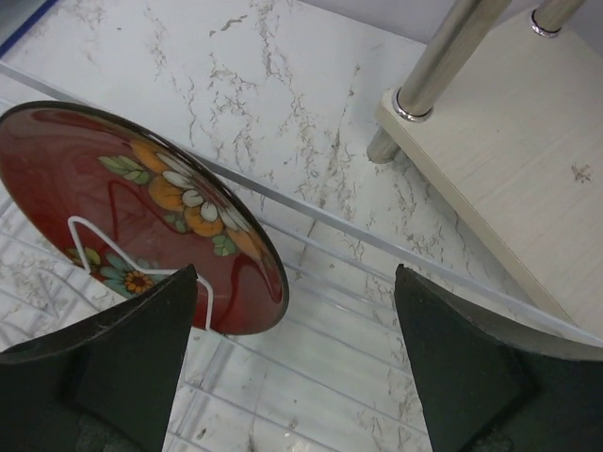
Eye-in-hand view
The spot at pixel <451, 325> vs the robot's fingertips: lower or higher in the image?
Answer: The spot at pixel <451, 325> is lower in the image.
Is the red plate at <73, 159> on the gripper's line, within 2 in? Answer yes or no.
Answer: no
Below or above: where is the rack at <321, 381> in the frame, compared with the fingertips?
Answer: The rack at <321, 381> appears below the fingertips in the frame.
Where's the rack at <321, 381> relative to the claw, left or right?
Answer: Should be right.
